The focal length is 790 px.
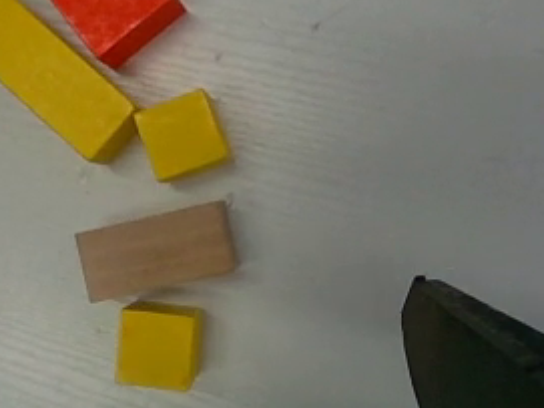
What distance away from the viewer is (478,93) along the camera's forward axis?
0.278m

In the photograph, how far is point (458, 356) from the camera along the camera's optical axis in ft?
0.405

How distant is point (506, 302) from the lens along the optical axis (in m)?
0.279

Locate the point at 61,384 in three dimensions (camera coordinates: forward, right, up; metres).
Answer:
(0.283, -0.077, -0.066)

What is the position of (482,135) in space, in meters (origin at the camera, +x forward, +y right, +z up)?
(0.278, 0.070, 0.023)

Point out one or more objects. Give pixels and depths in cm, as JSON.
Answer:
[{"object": "red triangular wooden block", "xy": [113, 19], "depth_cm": 25.7}]

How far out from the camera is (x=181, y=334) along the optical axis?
0.257 meters

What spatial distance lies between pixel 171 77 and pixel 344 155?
0.219 feet

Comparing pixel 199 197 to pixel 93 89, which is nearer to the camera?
pixel 93 89

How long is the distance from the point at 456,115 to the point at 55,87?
0.136 m

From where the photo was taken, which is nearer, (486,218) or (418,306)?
(418,306)

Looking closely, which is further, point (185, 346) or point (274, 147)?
point (274, 147)

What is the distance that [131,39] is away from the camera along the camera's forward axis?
0.867ft

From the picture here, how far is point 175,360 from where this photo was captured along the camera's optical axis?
0.258 m

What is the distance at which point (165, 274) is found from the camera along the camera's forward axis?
0.848 ft

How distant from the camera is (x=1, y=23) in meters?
0.259

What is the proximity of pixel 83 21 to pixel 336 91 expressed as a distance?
9.0cm

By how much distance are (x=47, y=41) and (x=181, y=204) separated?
73 mm
